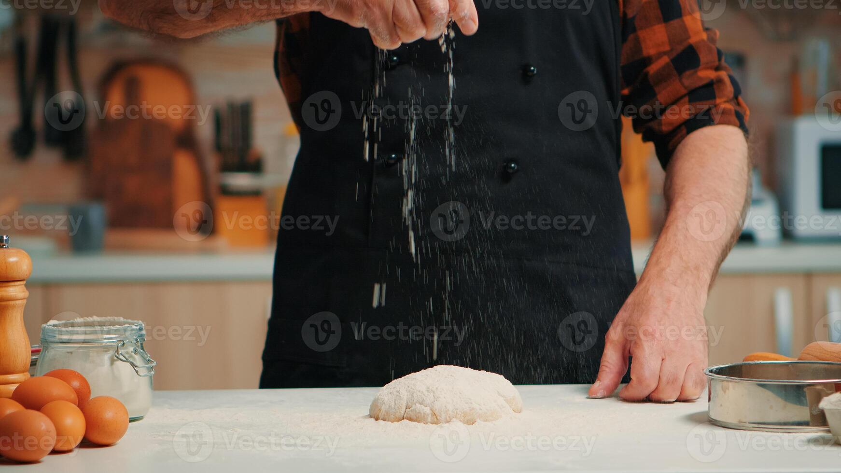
Compared with the surface at (567,183), is the glass jar at (103,358) closer to the camera? True or false?
=> true
does the camera sit more than 2 meters from the brown egg at (43,392)
True or false?
=> false
Which one is more in the foreground, the flour-dusted dough or the surface at (718,226)? Use a full sentence.
=> Comparing the flour-dusted dough with the surface at (718,226), the nearer to the camera is the flour-dusted dough.
What's the z-distance of the surface at (693,127) from the camera (m)? Use a full sentence.
=> The surface at (693,127) lies at roughly 1.56 meters from the camera.
Work out how far the surface at (566,199) is from the camera's viewpoint. Measure in m. Use a full sentence.
=> The distance from the camera to the surface at (566,199) is 1.54 meters.
